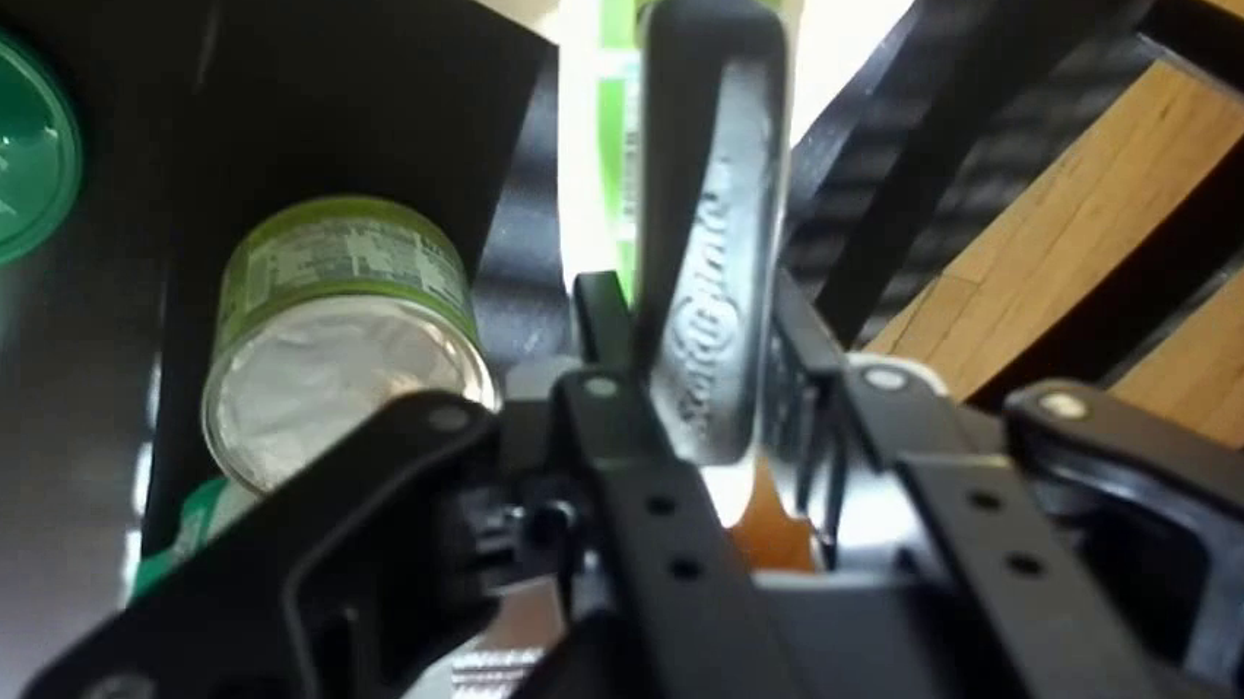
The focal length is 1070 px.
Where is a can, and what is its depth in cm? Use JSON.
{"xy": [348, 315], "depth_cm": 30.4}
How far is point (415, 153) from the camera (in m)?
0.35
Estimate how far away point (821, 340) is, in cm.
14.2
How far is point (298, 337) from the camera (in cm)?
30.4
